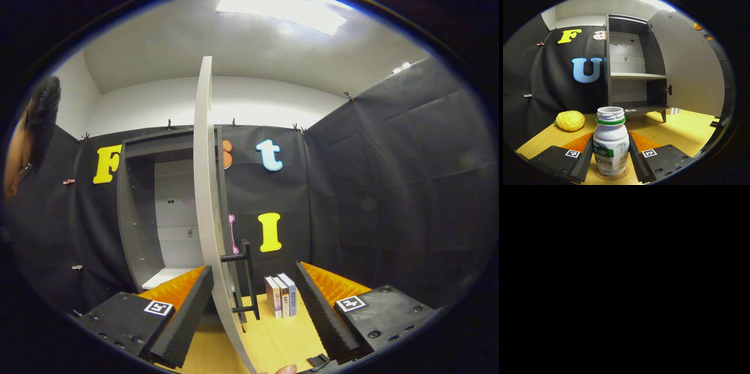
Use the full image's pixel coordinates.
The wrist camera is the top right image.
Q: For this photo, is the grey cabinet located at [635, 75] or the white bottle located at [611, 152] closer to the camera?
A: white bottle
Q: Check: the point at [594, 73] nearer than 200cm to camera?
A: Yes
Q: Determine the distance from the yellow bumpy fruit located at [569, 120] to the white bottle located at [611, 152]. Answer in centimetres. Leave out the unit.
A: 36.4
Q: Let me know the depth of the yellow bumpy fruit located at [569, 120]. Answer in centimetres. Leave out the unit.
A: 31.8
Q: How far does the point at [606, 69] sit from the grey cabinet located at [635, 75]? Answer in centimetres. Leave out the unit.
A: 13.7
Q: Is it more than 20cm from the camera to the point at [606, 69]?
A: Yes
Q: For this image, determine the depth of the point at [634, 123]. Answer in centimetres. Leave out the unit.
A: 49.1
Q: please estimate depth for the point at [560, 136]
Answer in centimetres. Leave out the unit.
A: 24.4
